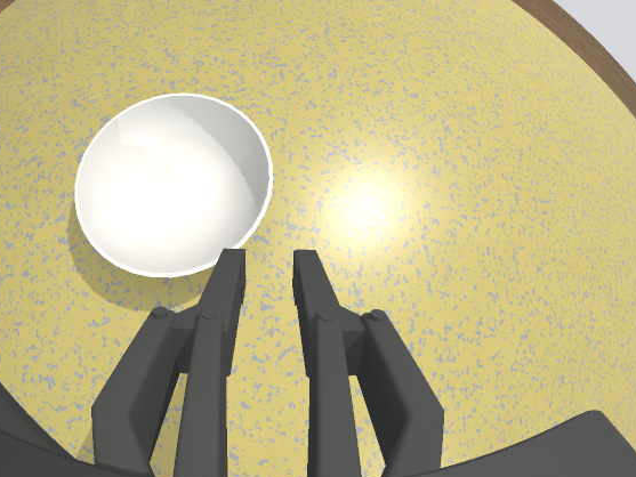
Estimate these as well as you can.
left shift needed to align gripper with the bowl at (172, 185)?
yes
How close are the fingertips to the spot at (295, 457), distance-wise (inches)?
7.3 in
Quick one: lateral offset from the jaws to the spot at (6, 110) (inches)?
left by 13.1 in
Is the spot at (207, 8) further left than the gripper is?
yes
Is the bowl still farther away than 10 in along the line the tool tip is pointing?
no
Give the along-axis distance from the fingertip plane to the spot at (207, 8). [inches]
12.4 in
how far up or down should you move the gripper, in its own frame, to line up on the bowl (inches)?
up by 0.4 in
